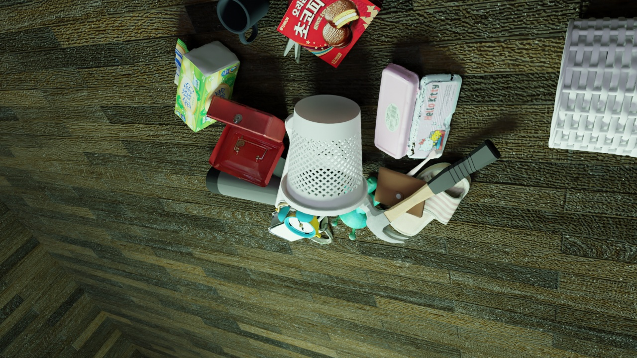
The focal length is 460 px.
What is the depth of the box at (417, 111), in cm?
88.5
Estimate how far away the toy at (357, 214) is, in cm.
112.6
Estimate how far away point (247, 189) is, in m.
1.200
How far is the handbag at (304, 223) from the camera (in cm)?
128.3
